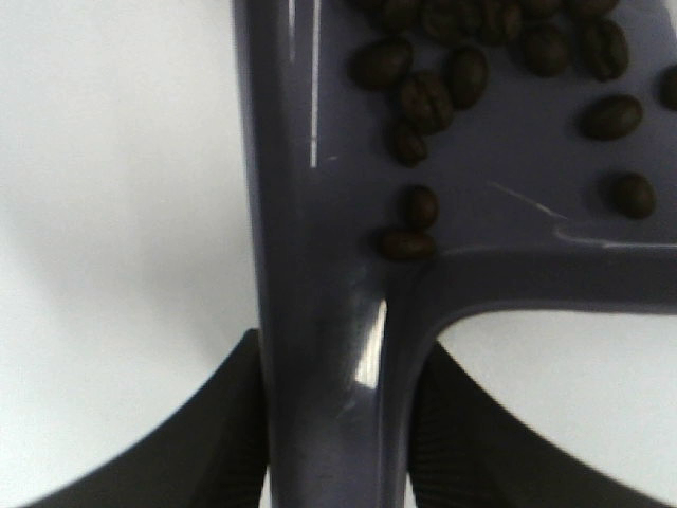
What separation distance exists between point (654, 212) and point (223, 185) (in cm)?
9.6

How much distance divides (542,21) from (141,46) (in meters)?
0.08

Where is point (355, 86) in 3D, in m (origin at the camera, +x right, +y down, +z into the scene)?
(0.004, -0.031, 0.111)

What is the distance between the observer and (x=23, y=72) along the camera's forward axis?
106 millimetres

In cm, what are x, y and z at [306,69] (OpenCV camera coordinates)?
(-0.6, -3.4, 11.0)

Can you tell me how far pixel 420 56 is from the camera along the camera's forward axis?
10.9 cm

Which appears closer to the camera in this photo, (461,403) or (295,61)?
(461,403)

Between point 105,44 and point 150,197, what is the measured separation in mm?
32

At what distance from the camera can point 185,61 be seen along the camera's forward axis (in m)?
0.10

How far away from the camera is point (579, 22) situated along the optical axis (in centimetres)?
10.3

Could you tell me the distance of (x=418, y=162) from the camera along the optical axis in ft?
0.38

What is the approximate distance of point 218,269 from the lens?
123 mm

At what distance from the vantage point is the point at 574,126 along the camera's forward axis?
0.367 feet

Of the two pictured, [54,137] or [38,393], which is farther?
[38,393]

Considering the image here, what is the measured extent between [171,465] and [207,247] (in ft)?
0.19

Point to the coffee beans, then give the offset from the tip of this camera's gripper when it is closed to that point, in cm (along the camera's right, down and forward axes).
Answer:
(465, 69), offset (2.6, -6.4, -1.5)

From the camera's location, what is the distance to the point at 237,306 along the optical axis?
0.13m

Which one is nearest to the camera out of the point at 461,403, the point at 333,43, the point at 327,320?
the point at 461,403
